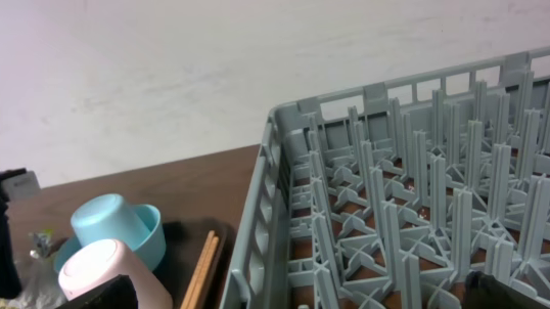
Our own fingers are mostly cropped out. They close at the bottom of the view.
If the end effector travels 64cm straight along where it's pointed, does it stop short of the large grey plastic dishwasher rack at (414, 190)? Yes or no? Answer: no
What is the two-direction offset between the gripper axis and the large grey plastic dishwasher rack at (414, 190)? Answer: Move the gripper 13.9cm right and 9.6cm down.
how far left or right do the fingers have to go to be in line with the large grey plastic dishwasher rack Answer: It's 13.9cm right.
